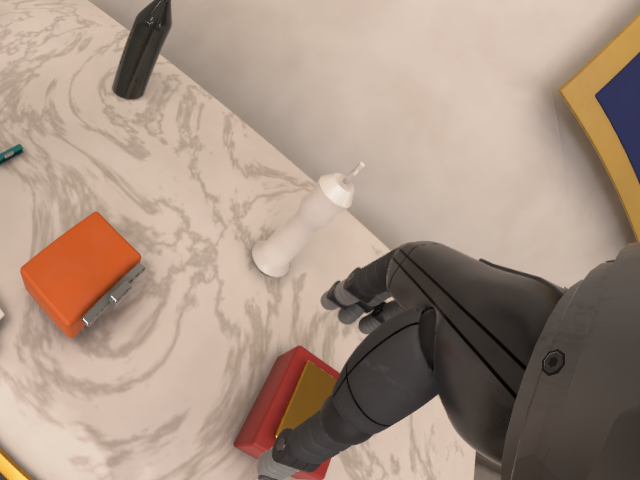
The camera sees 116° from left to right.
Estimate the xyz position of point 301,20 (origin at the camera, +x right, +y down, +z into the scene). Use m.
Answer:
(-0.055, -0.653, 0.782)

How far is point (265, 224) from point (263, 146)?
0.856 ft

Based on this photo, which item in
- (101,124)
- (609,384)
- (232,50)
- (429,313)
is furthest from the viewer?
(232,50)

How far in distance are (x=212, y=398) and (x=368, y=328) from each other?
292 mm

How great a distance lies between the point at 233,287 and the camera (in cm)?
48.5

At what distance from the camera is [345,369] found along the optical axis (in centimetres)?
8.3

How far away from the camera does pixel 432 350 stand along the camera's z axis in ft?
0.226

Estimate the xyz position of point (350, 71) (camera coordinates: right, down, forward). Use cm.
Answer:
(8.9, -49.4, 83.4)

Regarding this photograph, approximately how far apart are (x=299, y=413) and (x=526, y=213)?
0.935 m

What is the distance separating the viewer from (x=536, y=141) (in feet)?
2.484

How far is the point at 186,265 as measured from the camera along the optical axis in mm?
452

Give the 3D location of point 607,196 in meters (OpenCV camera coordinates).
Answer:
(0.960, -0.145, 0.738)

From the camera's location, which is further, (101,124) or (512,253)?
(512,253)

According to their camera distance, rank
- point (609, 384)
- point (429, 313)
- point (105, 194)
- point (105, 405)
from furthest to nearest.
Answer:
point (105, 194) > point (105, 405) > point (429, 313) > point (609, 384)

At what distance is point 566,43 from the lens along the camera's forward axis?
0.569 metres

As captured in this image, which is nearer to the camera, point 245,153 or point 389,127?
point 245,153

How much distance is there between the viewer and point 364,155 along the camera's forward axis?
3.173 ft

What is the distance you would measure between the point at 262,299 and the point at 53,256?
1.072 ft

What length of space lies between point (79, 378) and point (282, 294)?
0.353 m

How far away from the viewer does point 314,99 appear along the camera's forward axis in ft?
2.997

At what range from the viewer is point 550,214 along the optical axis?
853mm

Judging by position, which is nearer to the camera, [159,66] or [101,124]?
[101,124]

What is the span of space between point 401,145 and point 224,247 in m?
0.643
